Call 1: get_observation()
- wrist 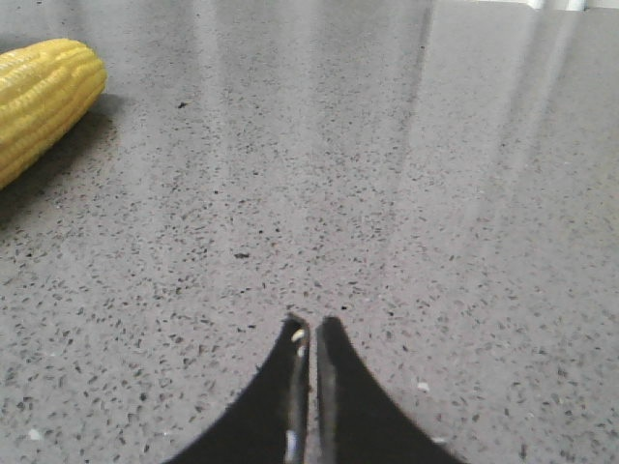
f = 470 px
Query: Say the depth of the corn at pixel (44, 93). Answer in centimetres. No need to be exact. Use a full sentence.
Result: The camera sees the corn at pixel (44, 93) at a depth of 24cm.
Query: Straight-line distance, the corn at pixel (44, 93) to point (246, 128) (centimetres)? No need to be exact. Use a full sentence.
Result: The distance of the corn at pixel (44, 93) from point (246, 128) is about 11cm.
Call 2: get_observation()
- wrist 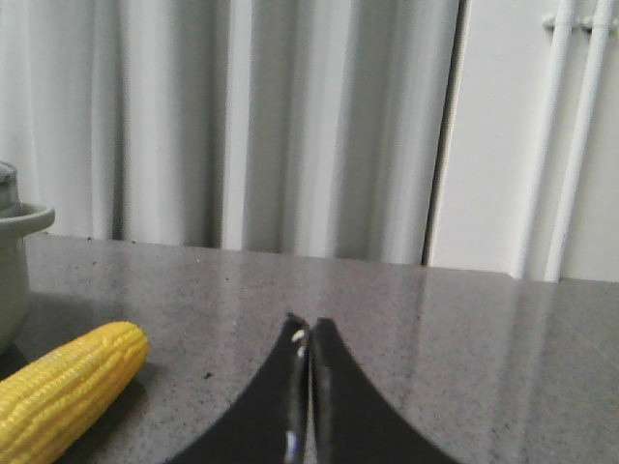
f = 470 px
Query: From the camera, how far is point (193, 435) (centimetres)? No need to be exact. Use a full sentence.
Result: The distance from the camera to point (193, 435) is 30cm.
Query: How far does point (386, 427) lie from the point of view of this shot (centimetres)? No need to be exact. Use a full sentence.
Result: Point (386, 427) has a depth from the camera of 7cm.
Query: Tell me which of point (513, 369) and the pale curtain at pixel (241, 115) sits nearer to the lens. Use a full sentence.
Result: Of point (513, 369) and the pale curtain at pixel (241, 115), nearest the camera position is point (513, 369).
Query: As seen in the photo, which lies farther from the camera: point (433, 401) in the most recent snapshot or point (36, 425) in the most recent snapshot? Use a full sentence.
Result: Between point (433, 401) in the most recent snapshot and point (36, 425) in the most recent snapshot, the greater distance from the camera belongs to point (433, 401) in the most recent snapshot.
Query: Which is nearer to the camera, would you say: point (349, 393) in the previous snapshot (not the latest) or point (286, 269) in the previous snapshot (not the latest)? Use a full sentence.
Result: Of point (286, 269) in the previous snapshot (not the latest) and point (349, 393) in the previous snapshot (not the latest), the one nearer the lens is point (349, 393) in the previous snapshot (not the latest).
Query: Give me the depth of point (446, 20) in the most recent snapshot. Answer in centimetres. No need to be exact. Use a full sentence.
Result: Point (446, 20) in the most recent snapshot sits 64cm from the camera.
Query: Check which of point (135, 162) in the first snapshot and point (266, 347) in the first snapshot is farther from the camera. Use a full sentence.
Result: Ranking point (135, 162) in the first snapshot and point (266, 347) in the first snapshot by depth, the farther comes out as point (135, 162) in the first snapshot.
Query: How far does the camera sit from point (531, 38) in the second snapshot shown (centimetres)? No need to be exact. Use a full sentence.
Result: From the look of it, point (531, 38) in the second snapshot shown is 65cm from the camera.
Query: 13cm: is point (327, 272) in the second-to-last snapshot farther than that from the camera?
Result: Yes
